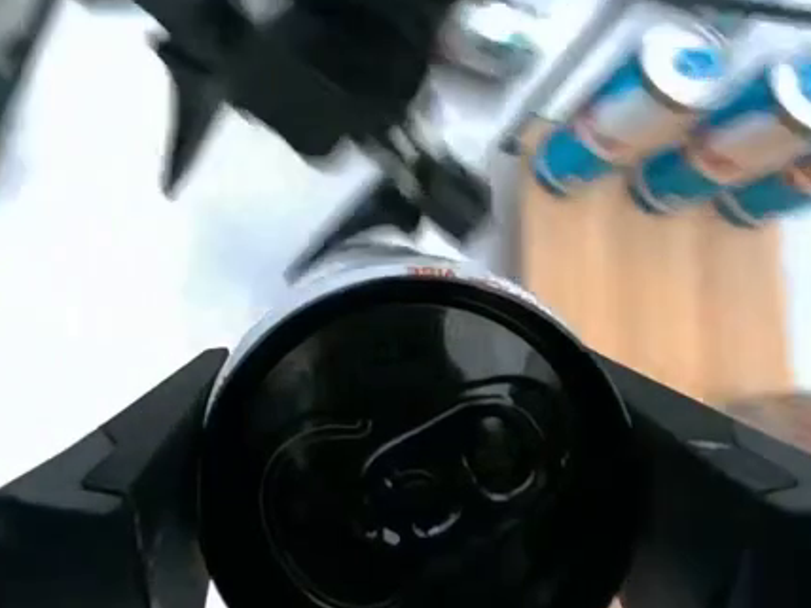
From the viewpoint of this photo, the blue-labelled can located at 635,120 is 32.9 centimeters away.
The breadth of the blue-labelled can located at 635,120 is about 5.0 centimeters.
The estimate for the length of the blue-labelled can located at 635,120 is 12.7 centimeters.
